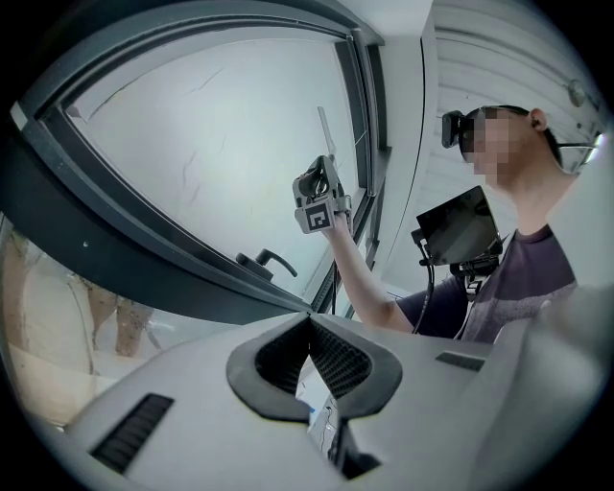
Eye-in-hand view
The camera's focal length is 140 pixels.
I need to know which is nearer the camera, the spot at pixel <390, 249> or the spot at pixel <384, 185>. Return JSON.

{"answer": "spot at pixel <384, 185>"}

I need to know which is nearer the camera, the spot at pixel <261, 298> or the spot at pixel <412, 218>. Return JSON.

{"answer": "spot at pixel <261, 298>"}

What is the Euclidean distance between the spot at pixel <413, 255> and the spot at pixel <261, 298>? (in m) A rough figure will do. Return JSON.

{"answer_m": 3.1}

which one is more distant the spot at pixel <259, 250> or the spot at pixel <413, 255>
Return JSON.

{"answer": "spot at pixel <413, 255>"}

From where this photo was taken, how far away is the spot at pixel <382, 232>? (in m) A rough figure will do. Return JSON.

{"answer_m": 2.2}

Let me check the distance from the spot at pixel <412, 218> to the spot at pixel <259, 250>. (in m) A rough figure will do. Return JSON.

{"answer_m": 2.3}

